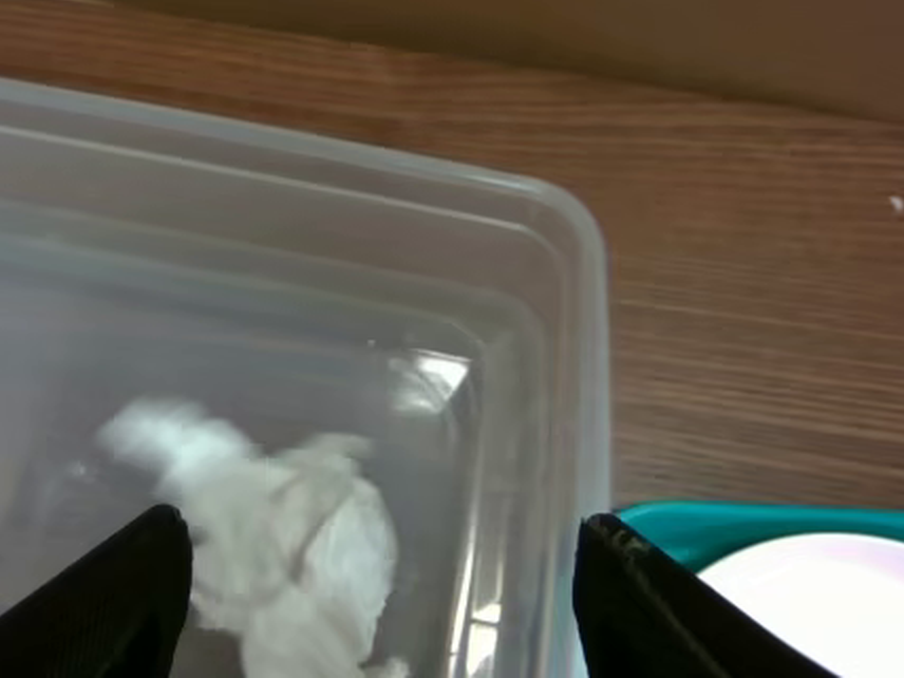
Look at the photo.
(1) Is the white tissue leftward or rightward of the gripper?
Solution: Left.
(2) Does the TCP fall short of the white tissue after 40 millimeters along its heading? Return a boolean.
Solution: true
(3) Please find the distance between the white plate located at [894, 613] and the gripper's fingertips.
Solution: It measures 222 millimeters.
